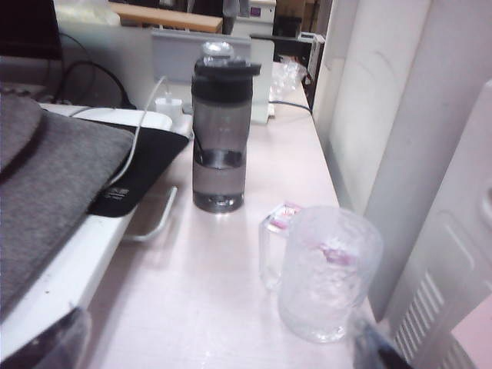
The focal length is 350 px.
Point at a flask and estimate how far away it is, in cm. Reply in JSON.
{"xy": [221, 130], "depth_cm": 40.9}
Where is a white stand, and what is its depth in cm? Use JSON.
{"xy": [58, 288], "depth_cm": 26.7}
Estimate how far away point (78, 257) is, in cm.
29.8
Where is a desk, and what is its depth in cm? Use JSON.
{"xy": [222, 269], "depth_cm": 37.5}
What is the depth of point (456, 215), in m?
0.393
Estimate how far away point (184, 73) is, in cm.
68.8
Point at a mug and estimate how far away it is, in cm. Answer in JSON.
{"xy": [327, 272], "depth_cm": 27.6}
